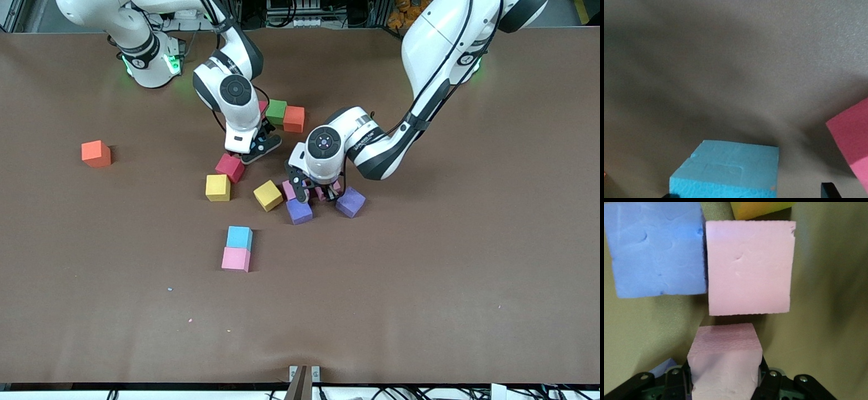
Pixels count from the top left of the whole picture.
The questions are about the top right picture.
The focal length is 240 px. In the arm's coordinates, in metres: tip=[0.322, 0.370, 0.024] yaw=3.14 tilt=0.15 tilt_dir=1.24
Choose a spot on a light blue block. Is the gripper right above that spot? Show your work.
Light blue block: at (728, 197)
Where the gripper would land: (750, 186)
Gap right in the image ~ -0.008 m
Gap up in the image ~ 0.013 m, ignoring height (the point only appears below the landing spot because of the viewpoint)
Image right, in the arm's axes = (cos(yaw), sin(yaw)) = (cos(3.14), sin(3.14)) = (-1.000, 0.002)
Image up, in the arm's axes = (-sin(yaw), cos(yaw)) = (-0.002, -1.000)
Move = gap right * image right + gap up * image up = -0.008 * (-1.000, 0.002) + 0.013 * (-0.002, -1.000) = (0.008, -0.013) m
Goal = tip + move = (0.322, 0.370) + (0.008, -0.013) = (0.330, 0.357) m
Distance to move = sqrt(0.008**2 + (-0.013)**2) = 0.015 m
Lined up (within 0.02 m)? 0.015 < 0.02, so yes
